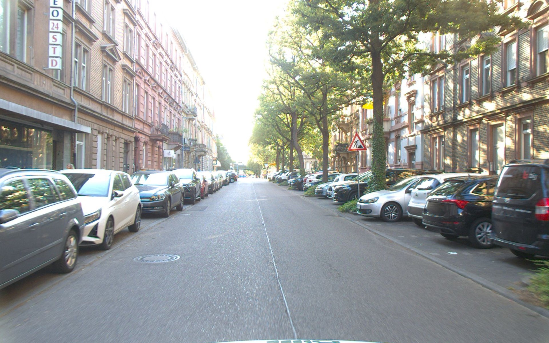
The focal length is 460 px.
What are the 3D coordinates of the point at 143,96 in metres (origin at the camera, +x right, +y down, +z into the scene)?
(-10.19, -5.16, 34.69)

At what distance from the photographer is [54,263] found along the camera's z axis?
6.57 m

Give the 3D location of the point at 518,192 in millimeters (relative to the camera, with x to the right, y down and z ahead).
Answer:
(3980, 373, 7677)

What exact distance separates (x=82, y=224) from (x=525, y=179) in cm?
733

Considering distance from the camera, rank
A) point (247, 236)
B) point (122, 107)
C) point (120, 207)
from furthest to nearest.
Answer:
1. point (122, 107)
2. point (247, 236)
3. point (120, 207)

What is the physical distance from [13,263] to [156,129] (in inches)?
1397

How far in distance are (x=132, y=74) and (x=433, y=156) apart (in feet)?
67.0

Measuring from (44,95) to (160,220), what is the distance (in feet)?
24.3

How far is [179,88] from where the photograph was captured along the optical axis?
52.9m

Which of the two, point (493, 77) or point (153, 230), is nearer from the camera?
point (153, 230)

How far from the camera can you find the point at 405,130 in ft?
115

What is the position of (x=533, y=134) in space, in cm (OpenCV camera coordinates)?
(1075, -138, 1950)

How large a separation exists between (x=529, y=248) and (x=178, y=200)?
482 inches

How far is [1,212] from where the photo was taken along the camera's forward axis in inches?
199

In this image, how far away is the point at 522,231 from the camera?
297 inches

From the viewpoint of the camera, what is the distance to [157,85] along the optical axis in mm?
40170

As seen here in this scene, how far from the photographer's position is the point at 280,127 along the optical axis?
64.1 metres

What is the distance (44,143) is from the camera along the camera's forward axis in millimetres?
18337

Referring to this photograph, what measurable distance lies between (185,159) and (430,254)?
5173 centimetres

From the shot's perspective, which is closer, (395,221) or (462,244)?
(462,244)

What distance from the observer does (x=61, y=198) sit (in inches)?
266

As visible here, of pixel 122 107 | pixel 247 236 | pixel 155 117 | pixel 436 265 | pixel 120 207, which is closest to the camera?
pixel 436 265

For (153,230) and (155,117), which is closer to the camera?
(153,230)
